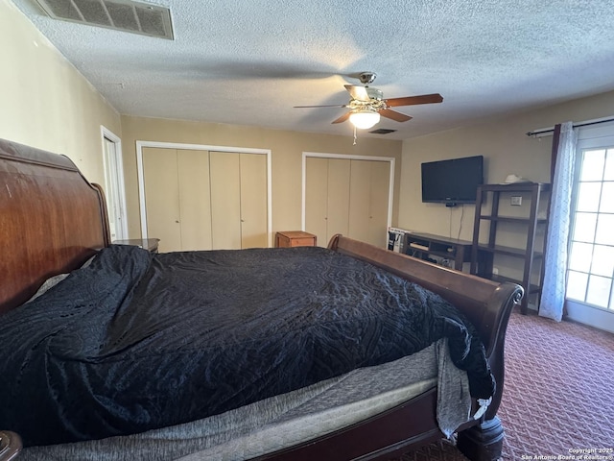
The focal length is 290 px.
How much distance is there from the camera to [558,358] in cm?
238

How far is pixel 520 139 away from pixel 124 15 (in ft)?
13.6

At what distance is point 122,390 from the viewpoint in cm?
88

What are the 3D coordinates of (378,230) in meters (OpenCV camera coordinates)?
(1.35, -0.01, 5.43)

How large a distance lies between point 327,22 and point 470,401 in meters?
2.18

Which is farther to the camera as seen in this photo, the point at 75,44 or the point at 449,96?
the point at 449,96

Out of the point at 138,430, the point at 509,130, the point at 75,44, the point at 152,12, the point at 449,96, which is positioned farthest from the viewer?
the point at 509,130

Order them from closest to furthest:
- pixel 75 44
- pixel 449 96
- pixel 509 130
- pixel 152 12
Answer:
pixel 152 12 → pixel 75 44 → pixel 449 96 → pixel 509 130

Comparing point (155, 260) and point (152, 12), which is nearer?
point (152, 12)

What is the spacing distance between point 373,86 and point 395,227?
10.5 ft

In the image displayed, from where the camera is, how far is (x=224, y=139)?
4266 millimetres

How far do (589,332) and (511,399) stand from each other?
1724mm

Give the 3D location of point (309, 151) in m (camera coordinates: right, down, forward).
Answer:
(0.04, -1.32, 4.78)

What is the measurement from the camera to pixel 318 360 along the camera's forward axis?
3.71ft

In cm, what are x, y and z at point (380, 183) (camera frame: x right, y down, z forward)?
(136, -86, 532)

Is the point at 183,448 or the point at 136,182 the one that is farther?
the point at 136,182

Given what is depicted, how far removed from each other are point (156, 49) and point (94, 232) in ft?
4.53

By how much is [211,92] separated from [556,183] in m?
3.72

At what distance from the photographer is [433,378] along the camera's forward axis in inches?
52.7

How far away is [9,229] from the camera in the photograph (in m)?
1.15

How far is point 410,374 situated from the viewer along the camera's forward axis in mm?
1305

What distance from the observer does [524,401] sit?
1.89 meters

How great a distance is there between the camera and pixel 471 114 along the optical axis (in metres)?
3.61
